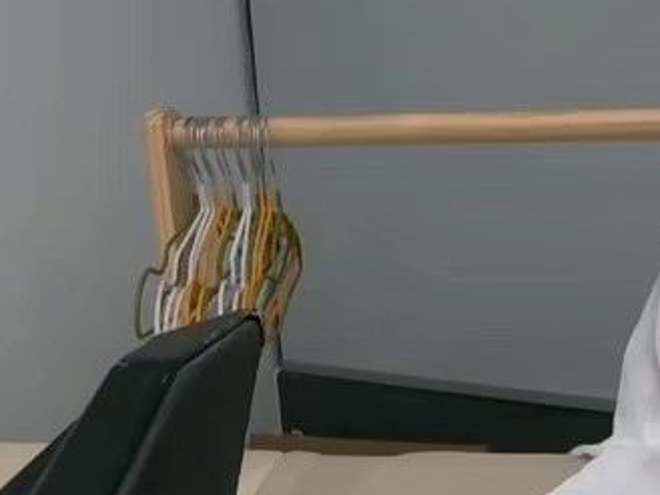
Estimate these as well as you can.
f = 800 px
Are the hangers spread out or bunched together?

They are bunched together at the left end of the rail.

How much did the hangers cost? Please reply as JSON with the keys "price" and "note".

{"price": null, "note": "The photo can't show what the hangers cost."}

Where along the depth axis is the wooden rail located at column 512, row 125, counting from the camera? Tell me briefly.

Around 696 mm.

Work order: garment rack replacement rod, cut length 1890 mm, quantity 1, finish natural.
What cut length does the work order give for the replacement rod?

The work order gives a cut length of 1890 mm.

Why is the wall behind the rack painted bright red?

It isn't red; it's grey.

